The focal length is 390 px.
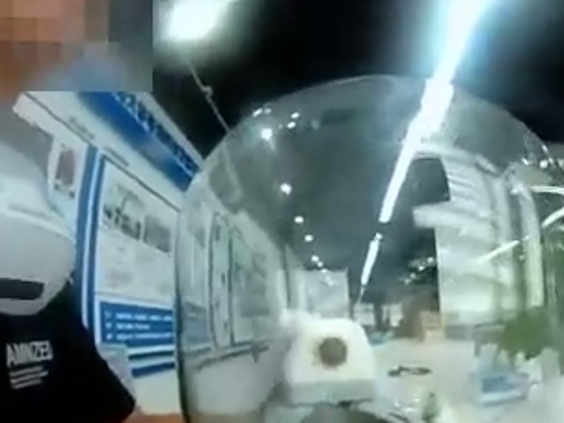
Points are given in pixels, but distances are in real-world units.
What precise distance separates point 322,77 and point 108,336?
92.24 inches

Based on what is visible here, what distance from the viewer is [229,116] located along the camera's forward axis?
3608 mm

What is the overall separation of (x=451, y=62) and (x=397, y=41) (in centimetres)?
42.5

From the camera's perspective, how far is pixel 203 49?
280.6 centimetres

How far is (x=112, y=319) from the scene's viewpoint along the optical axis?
78.54 inches

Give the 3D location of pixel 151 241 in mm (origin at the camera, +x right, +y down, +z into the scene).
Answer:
(-902, 158, 2610)

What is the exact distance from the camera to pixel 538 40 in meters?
2.138

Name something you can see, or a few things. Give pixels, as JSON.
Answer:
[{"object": "cover", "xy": [386, 356]}]

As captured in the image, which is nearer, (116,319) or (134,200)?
(116,319)

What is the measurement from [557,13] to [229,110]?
106.79 inches

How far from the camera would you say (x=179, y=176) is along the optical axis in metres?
3.171

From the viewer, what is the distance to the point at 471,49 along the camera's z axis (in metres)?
2.436

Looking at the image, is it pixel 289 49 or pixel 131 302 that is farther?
pixel 289 49

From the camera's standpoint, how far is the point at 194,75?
121.30 inches

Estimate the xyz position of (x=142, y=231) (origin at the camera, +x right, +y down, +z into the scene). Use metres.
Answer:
(-0.929, 0.088, 2.501)

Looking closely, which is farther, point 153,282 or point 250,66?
point 250,66

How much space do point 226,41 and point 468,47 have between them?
5.589 feet

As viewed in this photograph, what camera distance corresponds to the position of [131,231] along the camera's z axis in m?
2.341
